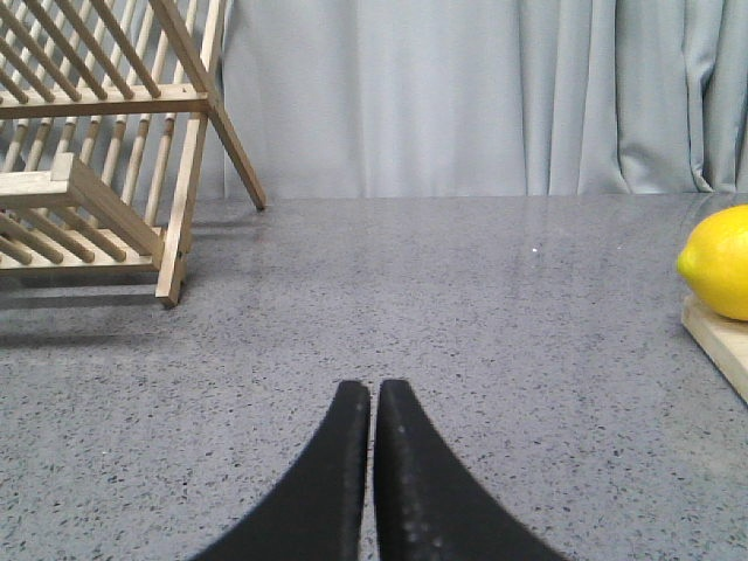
Operator: If you guide a person facing the camera toward the yellow lemon by clock directions, with 12 straight ahead, is it closer to 3 o'clock or 9 o'clock?
Robot: 9 o'clock
Operator: Reading the photo left to right like a line of English text, do you come to the yellow lemon before or after the photo's centre?
Robot: After
